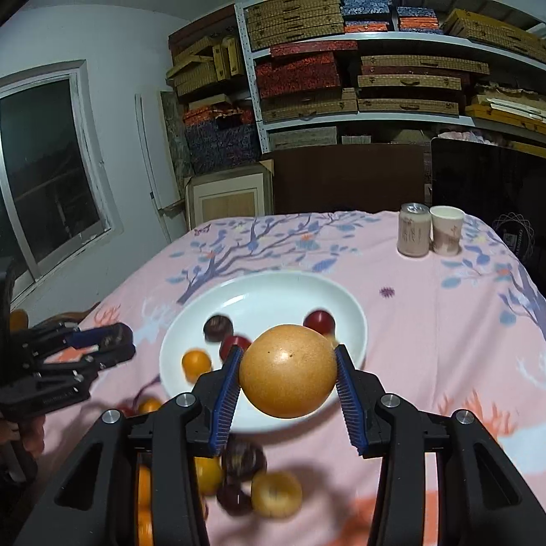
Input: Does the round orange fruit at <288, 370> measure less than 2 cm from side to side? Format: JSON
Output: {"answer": false}
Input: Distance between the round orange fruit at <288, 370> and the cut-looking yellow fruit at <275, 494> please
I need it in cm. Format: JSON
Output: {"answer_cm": 13.5}
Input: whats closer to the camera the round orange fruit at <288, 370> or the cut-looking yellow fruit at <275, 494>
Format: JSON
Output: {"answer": "round orange fruit"}
